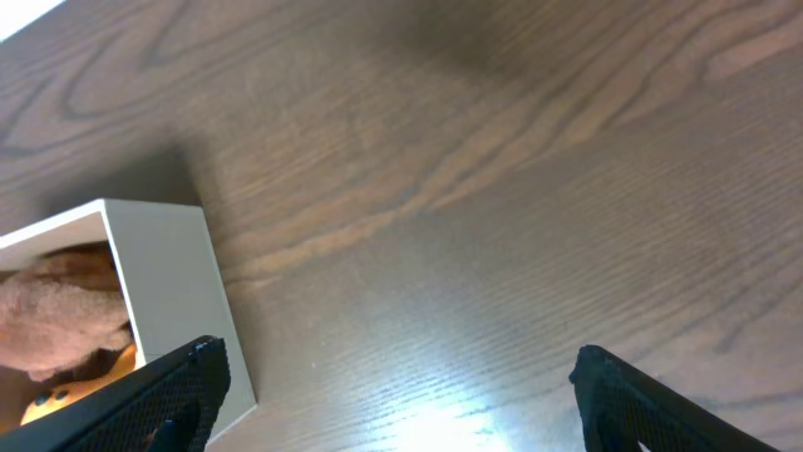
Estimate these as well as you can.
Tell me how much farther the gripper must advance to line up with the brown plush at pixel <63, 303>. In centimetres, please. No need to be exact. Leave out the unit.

19

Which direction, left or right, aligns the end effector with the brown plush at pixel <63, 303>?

left

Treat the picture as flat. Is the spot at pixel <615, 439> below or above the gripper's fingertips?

below

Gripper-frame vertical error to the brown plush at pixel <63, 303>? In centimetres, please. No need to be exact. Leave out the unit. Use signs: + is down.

12

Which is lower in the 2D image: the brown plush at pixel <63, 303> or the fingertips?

the fingertips

